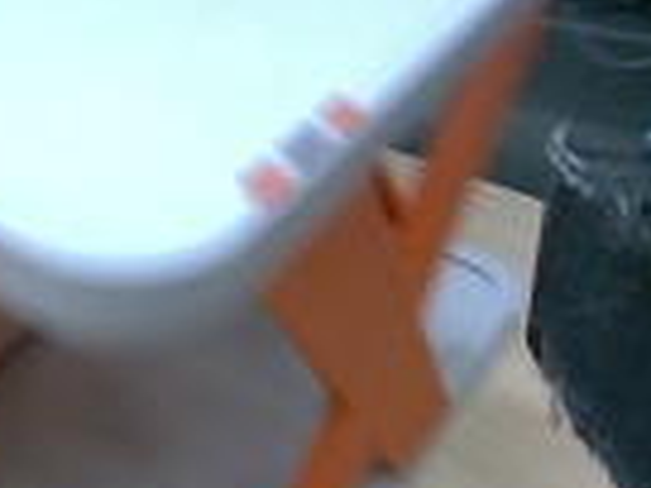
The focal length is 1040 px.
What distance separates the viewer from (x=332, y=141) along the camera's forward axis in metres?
0.179

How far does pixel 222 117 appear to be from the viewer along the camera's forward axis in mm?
180

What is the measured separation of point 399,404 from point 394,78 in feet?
0.380

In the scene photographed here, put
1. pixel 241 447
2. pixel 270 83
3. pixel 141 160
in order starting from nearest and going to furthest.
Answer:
pixel 141 160
pixel 270 83
pixel 241 447

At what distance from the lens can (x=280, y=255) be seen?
16.6 cm

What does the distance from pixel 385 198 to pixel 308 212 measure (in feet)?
0.254

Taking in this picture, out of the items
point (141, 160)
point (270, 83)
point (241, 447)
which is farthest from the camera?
point (241, 447)

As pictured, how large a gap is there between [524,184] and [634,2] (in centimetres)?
78.1

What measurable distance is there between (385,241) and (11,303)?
0.100 metres

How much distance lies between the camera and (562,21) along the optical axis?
2.157 meters

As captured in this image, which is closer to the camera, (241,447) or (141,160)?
(141,160)

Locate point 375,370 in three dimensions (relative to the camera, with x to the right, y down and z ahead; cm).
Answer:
(1.1, 2.9, 25.8)

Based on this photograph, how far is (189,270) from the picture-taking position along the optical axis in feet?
0.484

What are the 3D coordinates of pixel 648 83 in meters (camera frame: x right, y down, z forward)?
(0.551, -0.287, 1.960)

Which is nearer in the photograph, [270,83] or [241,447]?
[270,83]

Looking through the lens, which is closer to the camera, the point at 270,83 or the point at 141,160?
the point at 141,160

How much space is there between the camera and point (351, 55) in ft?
0.669

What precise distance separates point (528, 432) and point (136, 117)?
0.236 m

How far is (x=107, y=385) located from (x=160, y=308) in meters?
0.216

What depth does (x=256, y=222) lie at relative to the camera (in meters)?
0.158

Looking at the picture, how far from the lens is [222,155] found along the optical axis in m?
0.170

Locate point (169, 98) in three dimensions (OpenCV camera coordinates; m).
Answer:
(-0.028, -0.026, 0.183)

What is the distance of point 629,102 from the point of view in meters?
1.901
